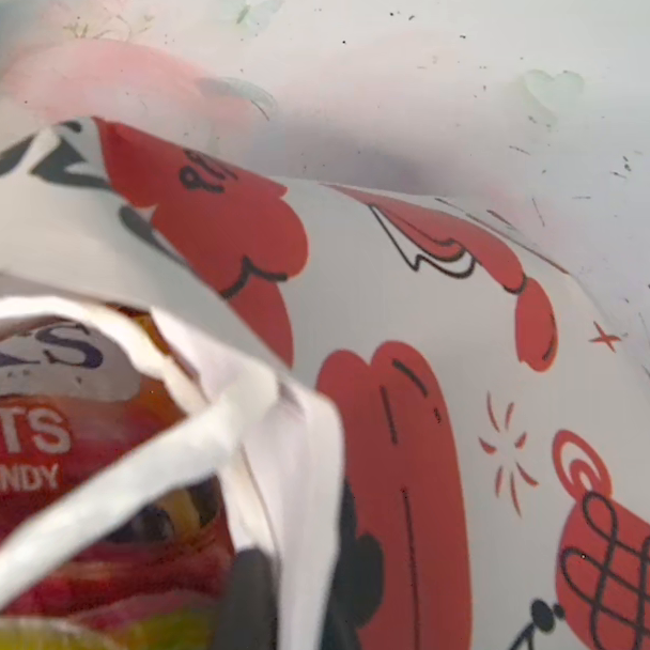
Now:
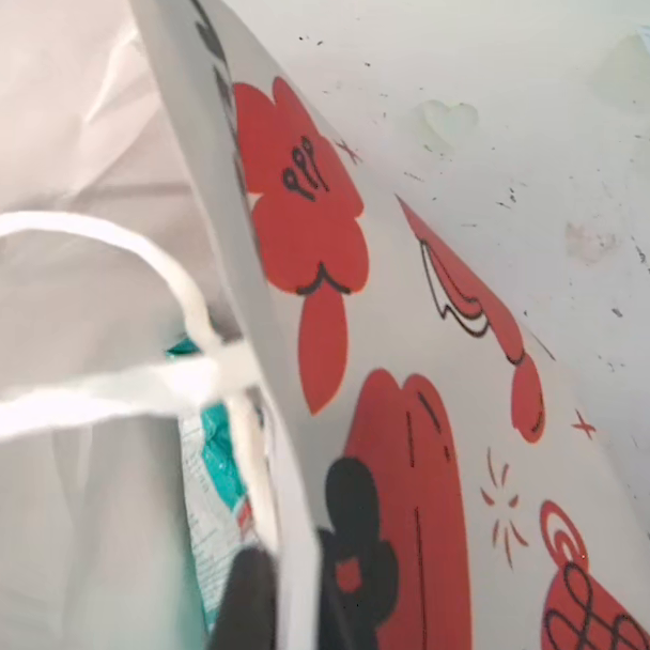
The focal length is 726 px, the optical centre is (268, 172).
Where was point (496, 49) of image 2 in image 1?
[599, 13]
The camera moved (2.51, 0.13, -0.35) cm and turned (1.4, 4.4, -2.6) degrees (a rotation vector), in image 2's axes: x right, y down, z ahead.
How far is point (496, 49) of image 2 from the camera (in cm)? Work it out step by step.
Match in image 1: (599, 13)
Lens distortion: small, but non-square pixels can throw off triangulation
Depth ≈ 46.4 cm
